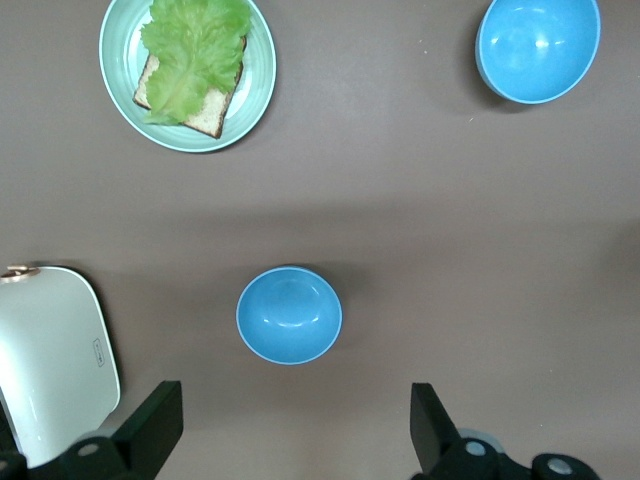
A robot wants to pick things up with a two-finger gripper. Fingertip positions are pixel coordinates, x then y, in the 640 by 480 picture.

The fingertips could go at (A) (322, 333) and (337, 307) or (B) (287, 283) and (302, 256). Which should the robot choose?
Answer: B

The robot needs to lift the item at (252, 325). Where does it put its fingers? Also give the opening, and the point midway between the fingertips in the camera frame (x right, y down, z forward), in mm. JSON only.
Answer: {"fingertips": [[303, 303], [349, 315]], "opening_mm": 64, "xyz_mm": [5, 87, 520]}

